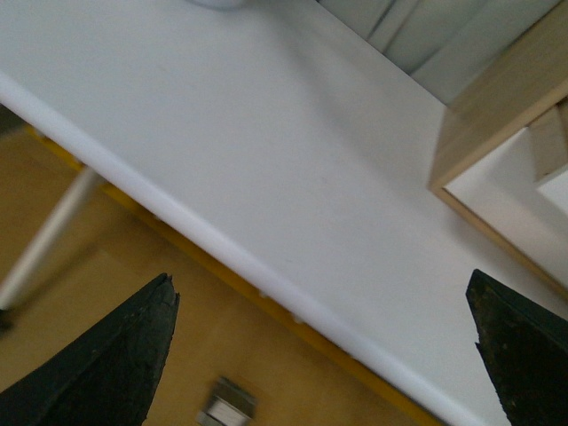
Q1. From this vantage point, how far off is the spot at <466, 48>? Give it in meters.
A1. 0.524m

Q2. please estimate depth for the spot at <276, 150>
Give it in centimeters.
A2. 32.4cm

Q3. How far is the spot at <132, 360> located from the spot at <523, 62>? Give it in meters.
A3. 0.509m

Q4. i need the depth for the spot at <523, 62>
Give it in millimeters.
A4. 413mm

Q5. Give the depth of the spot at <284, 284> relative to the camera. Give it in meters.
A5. 0.250m

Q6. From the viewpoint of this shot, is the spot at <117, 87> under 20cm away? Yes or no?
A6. no

